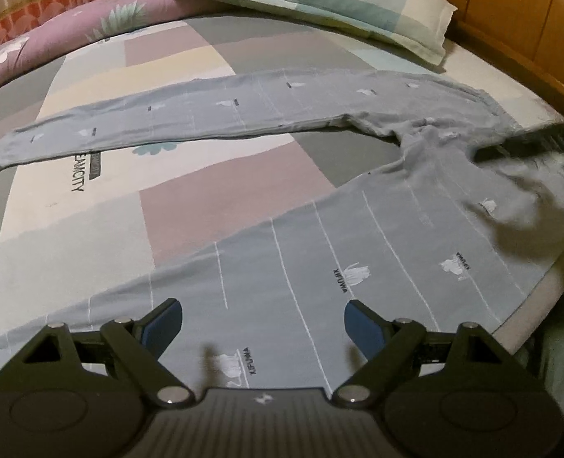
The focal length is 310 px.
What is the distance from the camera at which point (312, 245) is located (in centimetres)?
24.0

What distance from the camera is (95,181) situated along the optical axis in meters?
0.28

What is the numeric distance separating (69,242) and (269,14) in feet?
2.48

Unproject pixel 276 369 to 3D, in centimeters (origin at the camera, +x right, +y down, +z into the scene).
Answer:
(-0.3, 8.9, 18.1)

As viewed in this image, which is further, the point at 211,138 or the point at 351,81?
the point at 351,81

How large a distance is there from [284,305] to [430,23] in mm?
638

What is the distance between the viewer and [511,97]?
49.0 cm

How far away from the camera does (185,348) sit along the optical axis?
18.6cm

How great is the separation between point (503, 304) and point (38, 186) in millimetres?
495

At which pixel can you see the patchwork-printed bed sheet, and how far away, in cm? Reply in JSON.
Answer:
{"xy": [168, 209], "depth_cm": 26.2}

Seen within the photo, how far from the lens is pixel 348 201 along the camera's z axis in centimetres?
27.0

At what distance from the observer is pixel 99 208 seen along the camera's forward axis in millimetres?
260

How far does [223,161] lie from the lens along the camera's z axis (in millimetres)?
304

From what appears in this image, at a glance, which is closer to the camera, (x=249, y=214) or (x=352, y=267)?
(x=352, y=267)

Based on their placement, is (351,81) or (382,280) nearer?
(382,280)

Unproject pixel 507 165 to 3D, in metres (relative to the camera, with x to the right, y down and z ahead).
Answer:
(0.303, -0.085, 0.325)

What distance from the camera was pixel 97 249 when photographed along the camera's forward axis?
0.756 feet

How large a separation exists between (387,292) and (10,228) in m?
0.37
